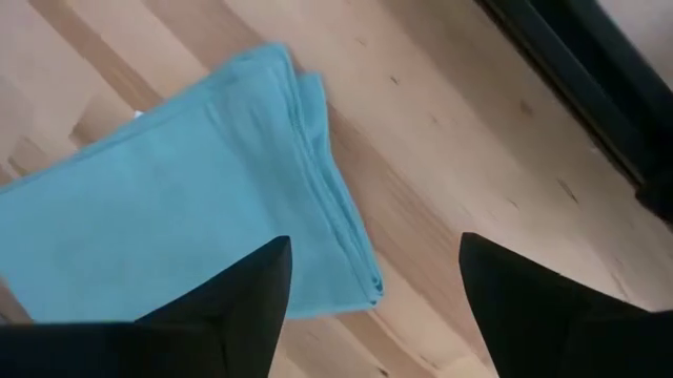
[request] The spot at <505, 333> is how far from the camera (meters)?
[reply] 0.079 m
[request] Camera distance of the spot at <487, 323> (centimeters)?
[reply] 8.7 cm
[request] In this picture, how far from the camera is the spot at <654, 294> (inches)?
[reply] 5.7 in
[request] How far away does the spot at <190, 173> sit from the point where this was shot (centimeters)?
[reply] 16.9 cm
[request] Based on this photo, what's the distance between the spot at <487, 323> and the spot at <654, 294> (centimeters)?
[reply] 11.4 cm
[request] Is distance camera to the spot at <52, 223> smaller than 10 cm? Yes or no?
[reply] no
